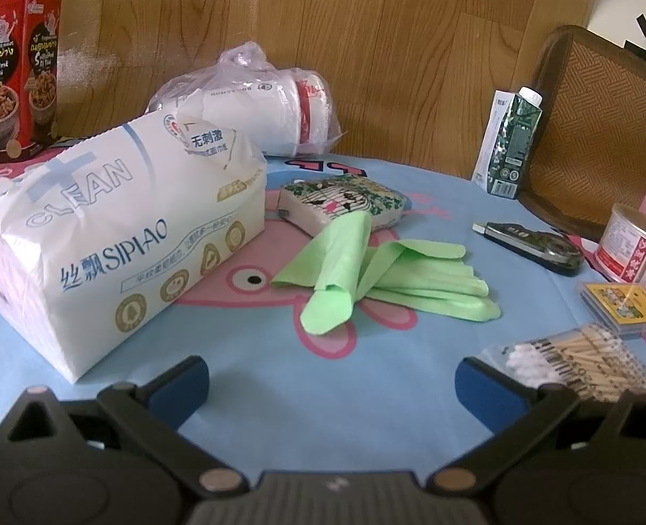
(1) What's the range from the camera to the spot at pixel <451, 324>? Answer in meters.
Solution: around 0.196 metres
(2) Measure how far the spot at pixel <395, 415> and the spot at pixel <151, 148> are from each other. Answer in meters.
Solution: around 0.149 metres
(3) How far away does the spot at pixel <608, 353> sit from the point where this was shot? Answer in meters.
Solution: around 0.156 metres
